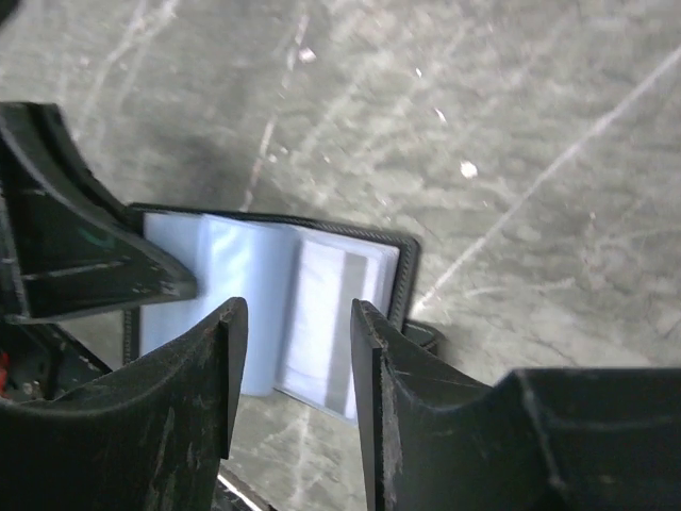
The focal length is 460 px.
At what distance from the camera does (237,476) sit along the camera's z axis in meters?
0.290

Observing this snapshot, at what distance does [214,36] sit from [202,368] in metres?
0.260

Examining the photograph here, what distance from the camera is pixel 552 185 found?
203 millimetres

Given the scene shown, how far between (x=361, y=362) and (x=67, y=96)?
372 millimetres

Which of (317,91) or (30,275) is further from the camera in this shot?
(317,91)

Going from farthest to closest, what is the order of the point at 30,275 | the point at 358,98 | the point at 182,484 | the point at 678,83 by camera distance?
the point at 358,98 → the point at 30,275 → the point at 678,83 → the point at 182,484

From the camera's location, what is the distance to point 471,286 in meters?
0.220

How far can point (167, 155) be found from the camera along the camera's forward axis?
309 millimetres

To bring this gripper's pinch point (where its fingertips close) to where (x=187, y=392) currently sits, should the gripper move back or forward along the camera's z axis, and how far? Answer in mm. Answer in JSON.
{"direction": "back", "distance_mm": 69}

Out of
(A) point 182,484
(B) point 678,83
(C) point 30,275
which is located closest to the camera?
(A) point 182,484

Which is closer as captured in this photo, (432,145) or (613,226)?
(613,226)

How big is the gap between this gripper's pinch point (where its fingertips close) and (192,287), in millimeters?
106

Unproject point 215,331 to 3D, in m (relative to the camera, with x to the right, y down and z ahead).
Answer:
(-0.030, 0.018, 0.109)

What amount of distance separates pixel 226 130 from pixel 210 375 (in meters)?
0.220

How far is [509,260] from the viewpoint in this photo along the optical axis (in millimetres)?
213

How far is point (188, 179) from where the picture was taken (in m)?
0.300

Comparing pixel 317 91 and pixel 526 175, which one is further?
pixel 317 91

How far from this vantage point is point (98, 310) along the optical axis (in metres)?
0.221

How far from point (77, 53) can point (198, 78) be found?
0.451 ft

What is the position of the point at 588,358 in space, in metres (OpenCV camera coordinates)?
(0.104, 0.043, 0.199)

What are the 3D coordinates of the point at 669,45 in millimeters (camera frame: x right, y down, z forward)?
(127, -81, 183)

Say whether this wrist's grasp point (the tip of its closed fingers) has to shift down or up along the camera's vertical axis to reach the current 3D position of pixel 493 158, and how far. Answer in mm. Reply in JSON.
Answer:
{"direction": "up", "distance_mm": 62}

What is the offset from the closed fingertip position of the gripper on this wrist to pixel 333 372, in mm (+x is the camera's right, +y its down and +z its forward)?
(10, 46, 105)

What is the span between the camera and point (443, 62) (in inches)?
8.75

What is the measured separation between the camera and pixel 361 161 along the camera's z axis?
24.4 centimetres

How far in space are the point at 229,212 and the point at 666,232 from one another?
211 mm

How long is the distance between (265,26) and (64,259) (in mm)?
172
